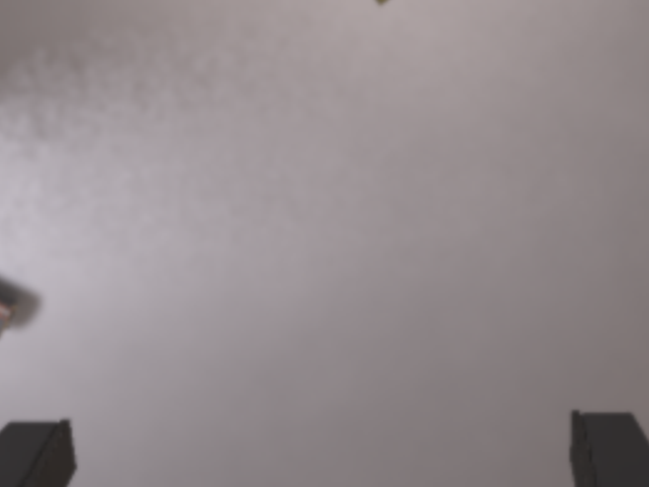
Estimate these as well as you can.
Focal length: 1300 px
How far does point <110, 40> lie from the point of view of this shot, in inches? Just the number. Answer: 15.4
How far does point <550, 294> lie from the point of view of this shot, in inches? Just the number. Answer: 16.4
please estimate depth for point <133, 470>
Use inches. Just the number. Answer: 17.4
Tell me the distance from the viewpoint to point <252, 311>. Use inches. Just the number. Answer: 16.6
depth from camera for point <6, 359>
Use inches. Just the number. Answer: 16.9
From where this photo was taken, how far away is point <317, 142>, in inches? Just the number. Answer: 15.8
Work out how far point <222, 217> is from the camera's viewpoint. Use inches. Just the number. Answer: 16.1
